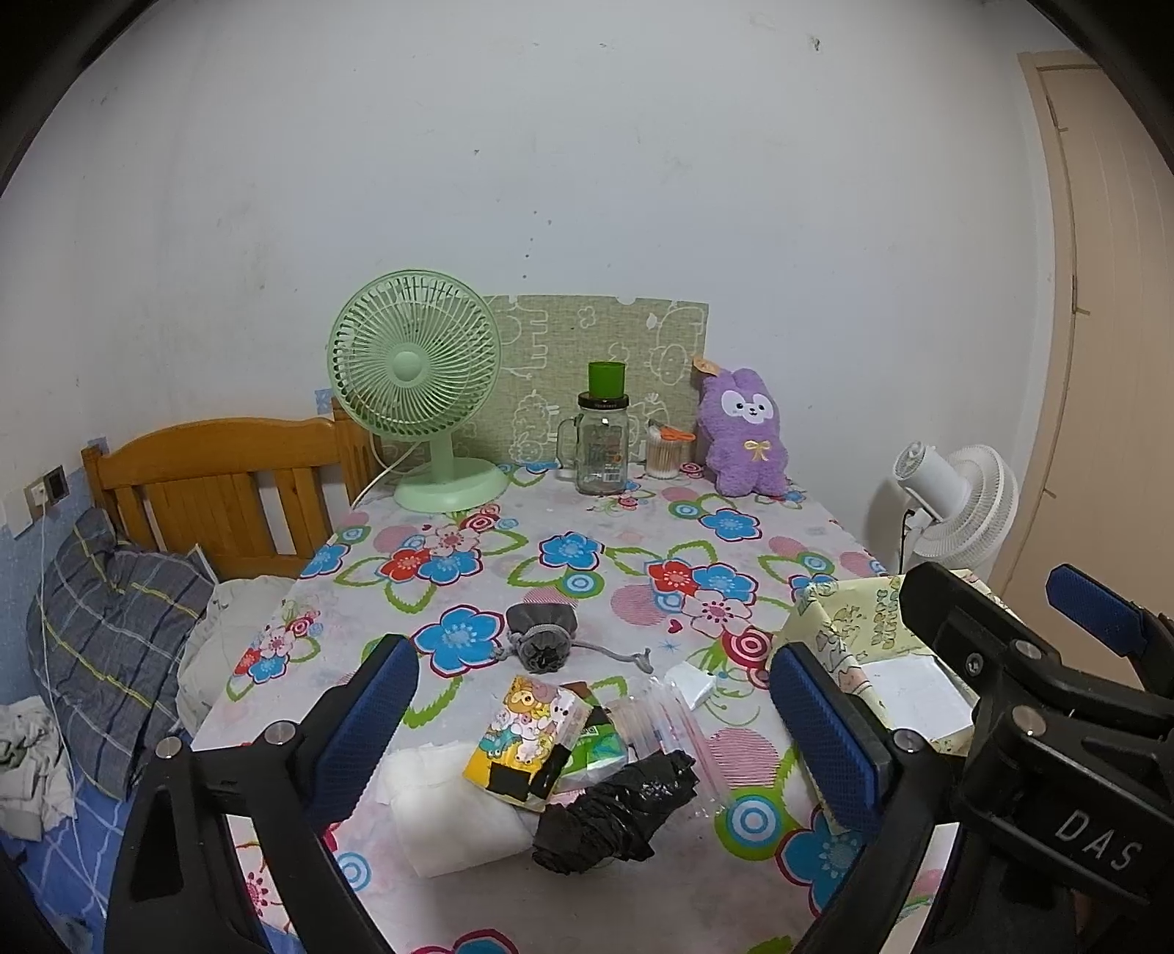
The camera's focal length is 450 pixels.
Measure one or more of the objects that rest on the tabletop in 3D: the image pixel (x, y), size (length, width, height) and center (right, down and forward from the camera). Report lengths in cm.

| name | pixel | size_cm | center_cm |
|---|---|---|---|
| black plastic bag | [618, 816] | [9.9, 4.6, 4.1] | [1.6, 19.1, 19.6] |

